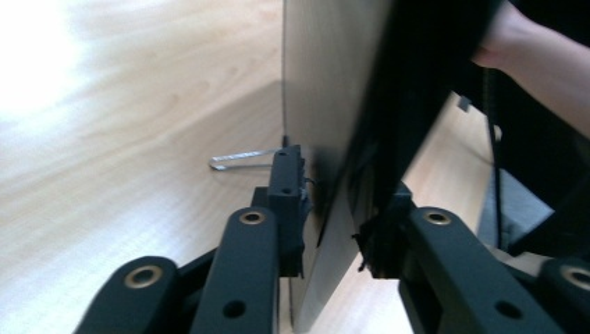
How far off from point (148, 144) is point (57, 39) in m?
0.155

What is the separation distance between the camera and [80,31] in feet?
1.047

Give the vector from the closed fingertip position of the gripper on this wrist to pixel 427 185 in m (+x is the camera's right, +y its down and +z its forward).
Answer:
(0.157, 0.022, 0.267)

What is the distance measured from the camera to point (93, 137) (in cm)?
25.7

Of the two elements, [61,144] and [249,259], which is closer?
[249,259]

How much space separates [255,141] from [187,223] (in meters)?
0.114

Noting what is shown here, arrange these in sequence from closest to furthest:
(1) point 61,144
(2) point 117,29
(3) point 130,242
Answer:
1. (3) point 130,242
2. (1) point 61,144
3. (2) point 117,29

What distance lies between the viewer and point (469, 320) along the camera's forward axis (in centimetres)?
5.0

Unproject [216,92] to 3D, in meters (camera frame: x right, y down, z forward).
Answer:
(-0.088, -0.084, 0.338)

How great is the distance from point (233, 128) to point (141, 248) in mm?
147

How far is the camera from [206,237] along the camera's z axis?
243mm

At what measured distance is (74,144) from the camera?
9.72 inches

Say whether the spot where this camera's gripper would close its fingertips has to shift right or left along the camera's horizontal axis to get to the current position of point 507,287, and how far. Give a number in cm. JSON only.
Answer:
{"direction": "right", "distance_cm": 2.9}

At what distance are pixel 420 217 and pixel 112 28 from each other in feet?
1.288

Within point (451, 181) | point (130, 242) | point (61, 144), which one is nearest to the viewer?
point (130, 242)

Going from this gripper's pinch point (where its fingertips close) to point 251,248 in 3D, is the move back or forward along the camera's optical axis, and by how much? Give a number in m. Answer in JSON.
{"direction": "back", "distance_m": 0.046}

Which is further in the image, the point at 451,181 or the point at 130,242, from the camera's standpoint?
the point at 451,181

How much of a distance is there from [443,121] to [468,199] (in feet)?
0.480

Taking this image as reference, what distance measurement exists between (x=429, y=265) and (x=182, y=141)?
10.37 inches

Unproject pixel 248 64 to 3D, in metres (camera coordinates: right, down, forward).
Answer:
(-0.060, -0.131, 0.386)

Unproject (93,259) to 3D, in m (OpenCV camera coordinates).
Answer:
(-0.138, 0.064, 0.206)

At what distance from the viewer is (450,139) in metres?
0.457

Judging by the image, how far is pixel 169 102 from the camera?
12.08 inches

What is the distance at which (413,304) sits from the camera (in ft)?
0.236

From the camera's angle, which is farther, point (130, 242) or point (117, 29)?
point (117, 29)

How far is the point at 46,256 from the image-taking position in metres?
0.198

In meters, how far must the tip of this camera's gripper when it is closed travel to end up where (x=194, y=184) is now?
0.183
